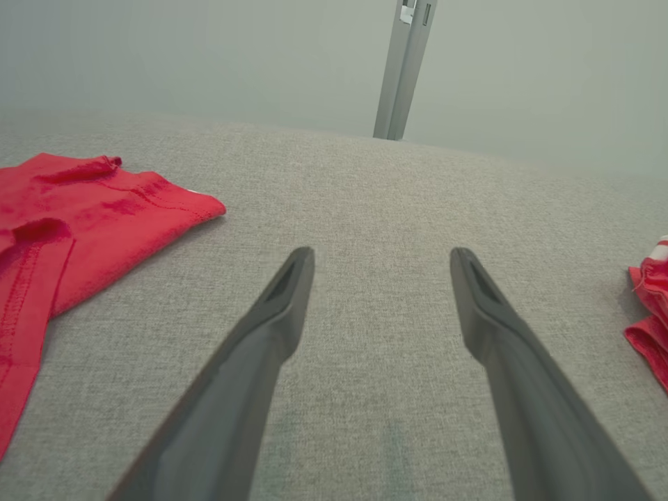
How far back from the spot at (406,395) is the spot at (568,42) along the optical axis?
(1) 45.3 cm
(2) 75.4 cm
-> (1)
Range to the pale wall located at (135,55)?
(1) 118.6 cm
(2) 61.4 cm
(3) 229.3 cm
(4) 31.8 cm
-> (2)
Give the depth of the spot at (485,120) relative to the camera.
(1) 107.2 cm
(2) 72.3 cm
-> (2)
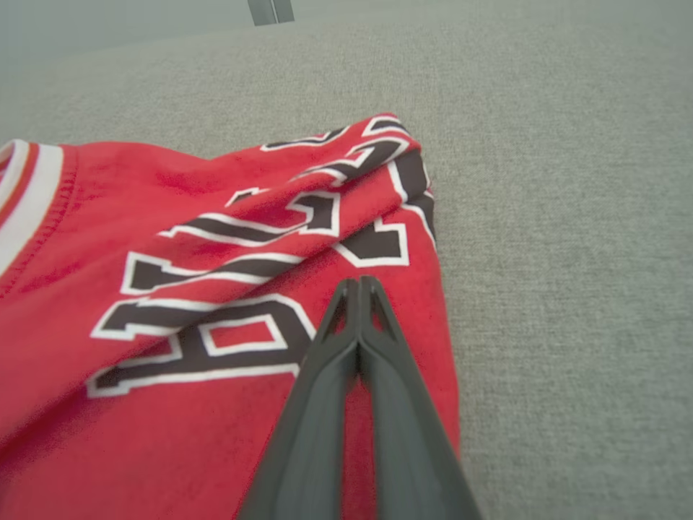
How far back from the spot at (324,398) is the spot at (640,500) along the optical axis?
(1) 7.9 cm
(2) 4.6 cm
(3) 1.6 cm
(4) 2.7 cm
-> (4)
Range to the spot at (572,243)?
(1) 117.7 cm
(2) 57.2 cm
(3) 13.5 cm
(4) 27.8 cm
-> (3)
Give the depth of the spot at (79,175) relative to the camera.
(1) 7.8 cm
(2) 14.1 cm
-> (2)
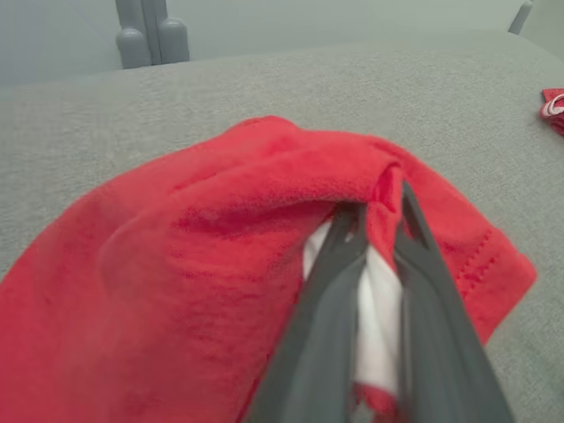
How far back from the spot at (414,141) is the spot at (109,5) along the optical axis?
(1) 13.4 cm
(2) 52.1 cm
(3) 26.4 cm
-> (3)
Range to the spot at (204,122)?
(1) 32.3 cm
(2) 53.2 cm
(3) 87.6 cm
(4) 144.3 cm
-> (1)
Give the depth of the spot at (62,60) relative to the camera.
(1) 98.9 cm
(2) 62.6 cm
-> (2)
